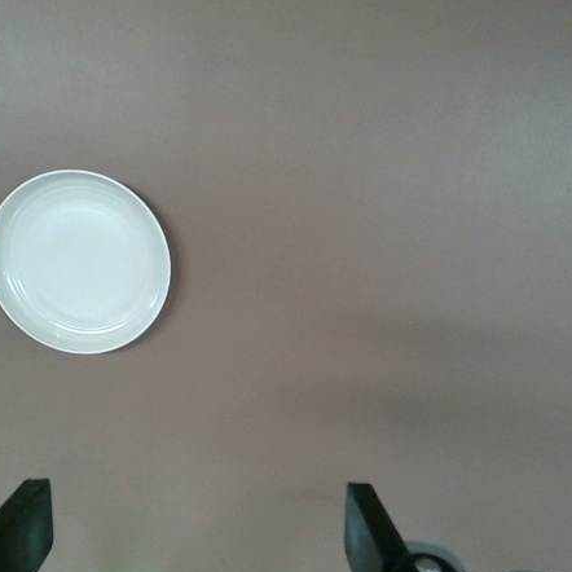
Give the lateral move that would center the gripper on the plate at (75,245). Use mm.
I'd say 161 mm to the left.
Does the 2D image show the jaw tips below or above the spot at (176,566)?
In the 2D image, the jaw tips are above the spot at (176,566).
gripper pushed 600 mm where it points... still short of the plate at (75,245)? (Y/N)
N.
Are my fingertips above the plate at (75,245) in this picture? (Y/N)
N.
